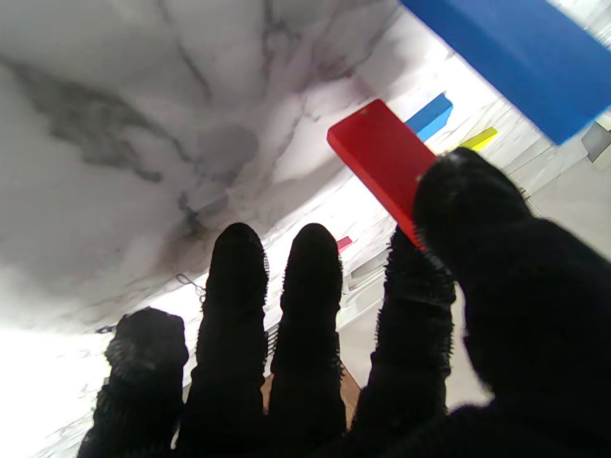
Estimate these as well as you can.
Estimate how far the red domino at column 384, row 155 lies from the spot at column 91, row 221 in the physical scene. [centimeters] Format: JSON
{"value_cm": 7.8}
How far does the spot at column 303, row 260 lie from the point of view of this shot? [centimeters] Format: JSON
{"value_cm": 13.1}
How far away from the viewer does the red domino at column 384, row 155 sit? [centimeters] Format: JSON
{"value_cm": 10.5}
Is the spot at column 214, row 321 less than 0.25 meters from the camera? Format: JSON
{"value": true}
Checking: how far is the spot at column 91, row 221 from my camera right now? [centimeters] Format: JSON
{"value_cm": 7.1}
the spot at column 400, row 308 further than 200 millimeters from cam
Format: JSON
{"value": false}
